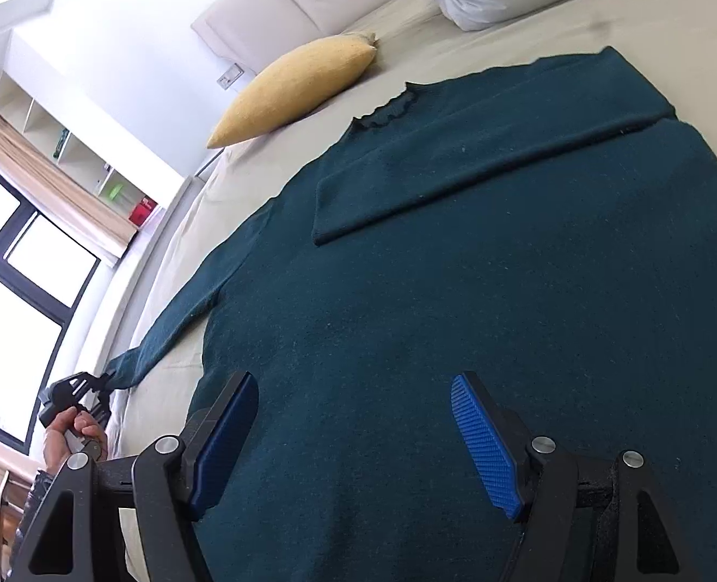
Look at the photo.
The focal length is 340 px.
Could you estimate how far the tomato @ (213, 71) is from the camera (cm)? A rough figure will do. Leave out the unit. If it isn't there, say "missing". missing
